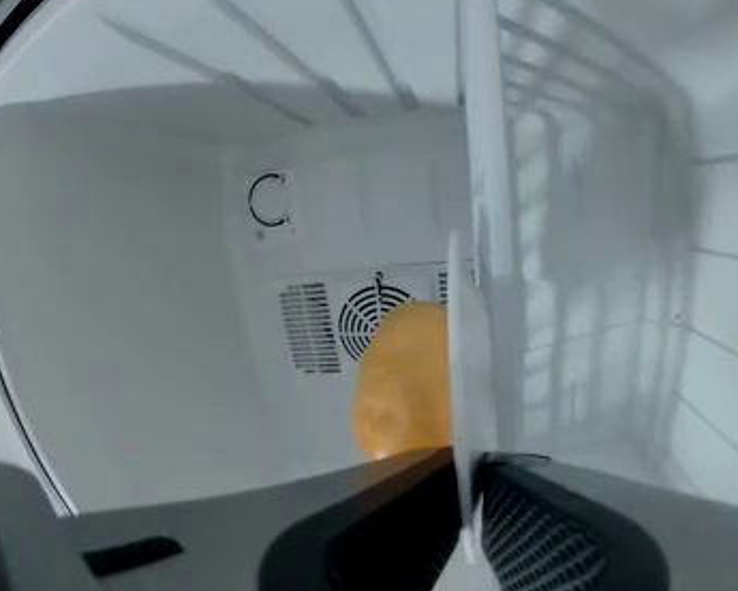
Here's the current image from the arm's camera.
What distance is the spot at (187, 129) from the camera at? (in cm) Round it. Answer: about 21 centimeters
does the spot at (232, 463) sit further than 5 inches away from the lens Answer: yes
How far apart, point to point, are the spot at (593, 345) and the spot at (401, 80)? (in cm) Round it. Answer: about 26 centimeters
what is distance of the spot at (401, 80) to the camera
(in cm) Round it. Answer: about 17 centimeters
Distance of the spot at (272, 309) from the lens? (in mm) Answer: about 314 millimeters
